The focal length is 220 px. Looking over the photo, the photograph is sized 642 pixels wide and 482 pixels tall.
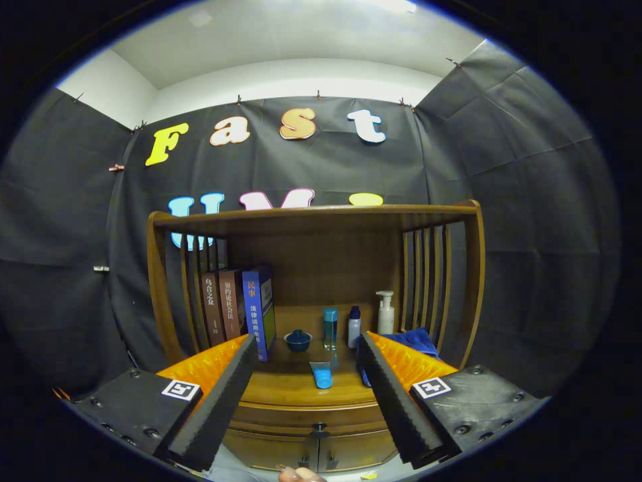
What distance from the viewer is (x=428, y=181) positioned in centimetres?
102.4

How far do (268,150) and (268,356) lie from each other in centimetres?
95.8

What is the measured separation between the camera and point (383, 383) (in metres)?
0.082

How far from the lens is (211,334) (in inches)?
16.75

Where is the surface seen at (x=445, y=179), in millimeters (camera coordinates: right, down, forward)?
(666, -383, 993)

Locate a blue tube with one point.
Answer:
(321, 375)

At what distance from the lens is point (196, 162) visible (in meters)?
0.905

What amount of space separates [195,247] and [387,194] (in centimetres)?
85.4

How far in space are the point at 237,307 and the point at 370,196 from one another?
77.7 cm

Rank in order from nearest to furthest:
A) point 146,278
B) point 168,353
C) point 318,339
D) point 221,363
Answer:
point 221,363, point 168,353, point 318,339, point 146,278

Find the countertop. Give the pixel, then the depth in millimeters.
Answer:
(289, 385), 345 millimeters

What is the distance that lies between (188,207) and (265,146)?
0.499 meters

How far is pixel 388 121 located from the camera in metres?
1.021

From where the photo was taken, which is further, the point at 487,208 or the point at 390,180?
the point at 390,180

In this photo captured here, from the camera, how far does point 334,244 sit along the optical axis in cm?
64.2

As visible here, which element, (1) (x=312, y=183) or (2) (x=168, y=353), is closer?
(2) (x=168, y=353)

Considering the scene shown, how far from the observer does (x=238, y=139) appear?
0.930 m

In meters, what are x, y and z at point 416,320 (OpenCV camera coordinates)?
(0.258, 0.237, 0.509)

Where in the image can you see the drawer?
(309, 416)

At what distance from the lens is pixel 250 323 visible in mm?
461
